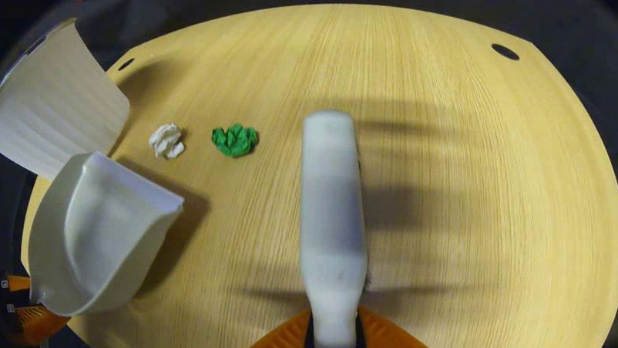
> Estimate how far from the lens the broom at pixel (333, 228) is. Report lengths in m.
Around 0.134 m
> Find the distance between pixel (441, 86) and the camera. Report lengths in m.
Around 0.235 m
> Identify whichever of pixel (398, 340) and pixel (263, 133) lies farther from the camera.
Pixel (263, 133)
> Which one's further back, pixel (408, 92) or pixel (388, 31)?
Pixel (388, 31)
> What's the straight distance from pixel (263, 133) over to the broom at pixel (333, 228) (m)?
Around 0.139 m
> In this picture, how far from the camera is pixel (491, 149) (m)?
Around 0.192 m
